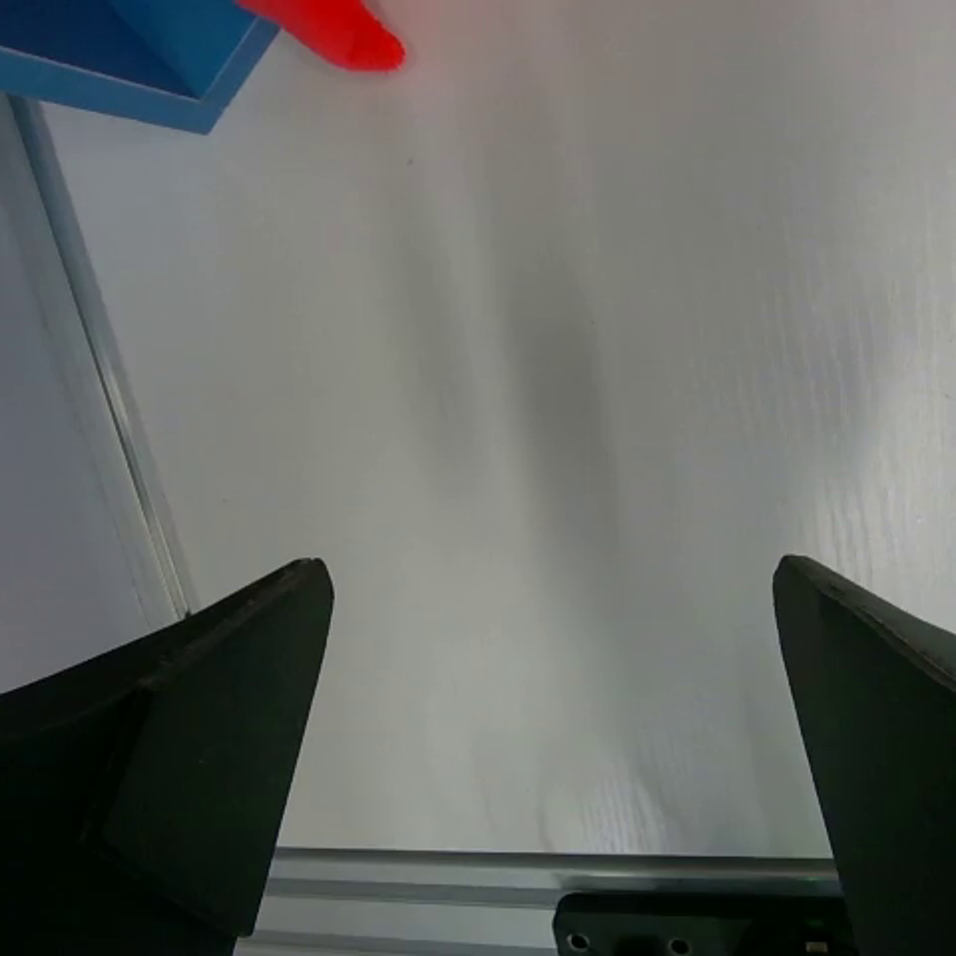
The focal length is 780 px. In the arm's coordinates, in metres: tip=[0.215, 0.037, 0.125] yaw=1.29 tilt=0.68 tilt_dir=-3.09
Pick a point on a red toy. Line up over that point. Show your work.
Red toy: pixel (341, 30)
Where the gripper would land: (641, 462)
Gap right in the image: about -0.082 m
Gap up in the image: about 0.127 m
Image right, in the arm's axes = (cos(yaw), sin(yaw)) = (cos(1.29), sin(1.29)) = (0.277, 0.961)
Image up, in the arm's axes = (-sin(yaw), cos(yaw)) = (-0.961, 0.277)
Move = gap right * image right + gap up * image up = -0.082 * (0.277, 0.961) + 0.127 * (-0.961, 0.277) = (-0.145, -0.044) m
Goal = tip + move = (0.215, 0.037) + (-0.145, -0.044) = (0.070, -0.007) m
Length of the move = sqrt((-0.145)^2 + (-0.044)^2) = 0.152 m
Lined up before the move (within 0.02 m)? 0.152 >= 0.02, so no
